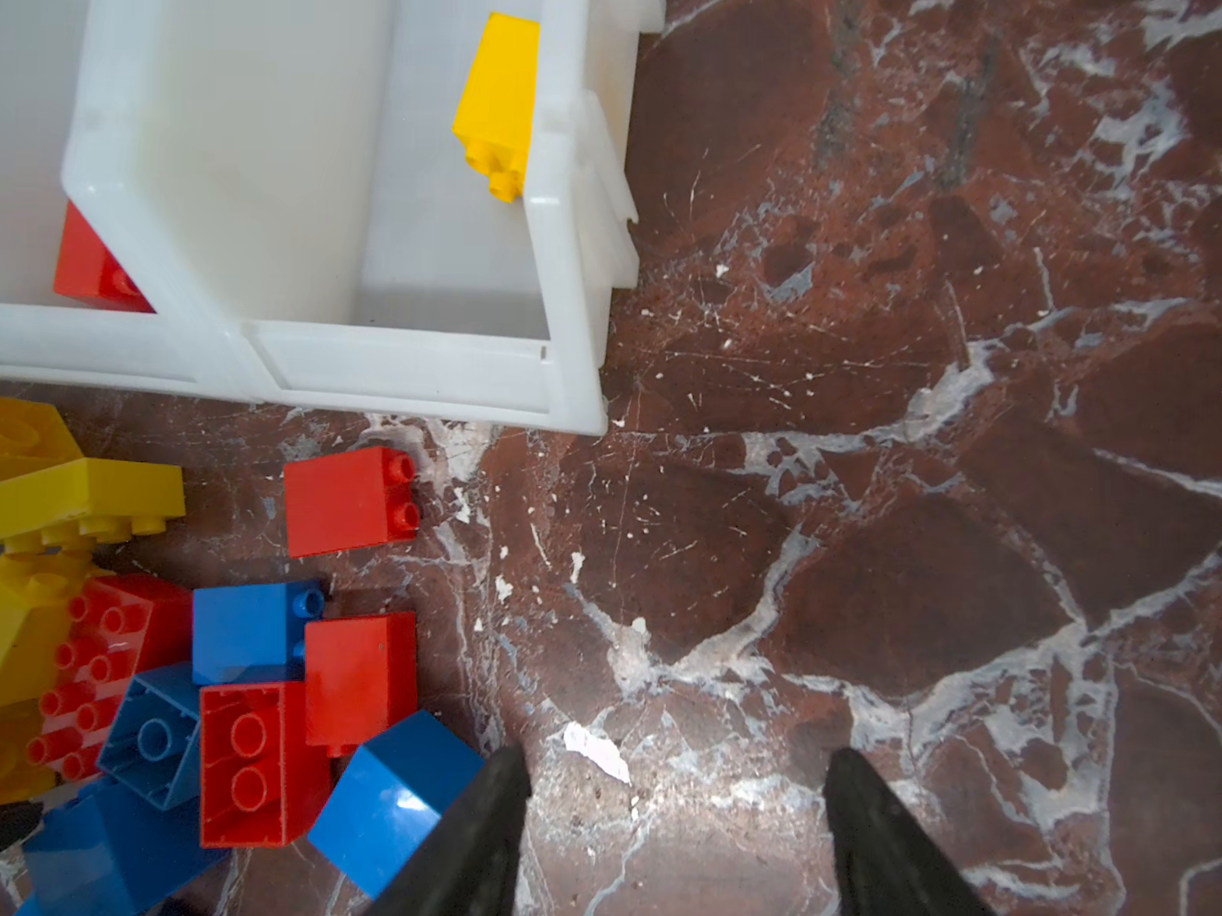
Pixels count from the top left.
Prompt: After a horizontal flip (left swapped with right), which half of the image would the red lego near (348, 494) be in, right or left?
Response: right

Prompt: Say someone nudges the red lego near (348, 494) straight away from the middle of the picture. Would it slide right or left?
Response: left

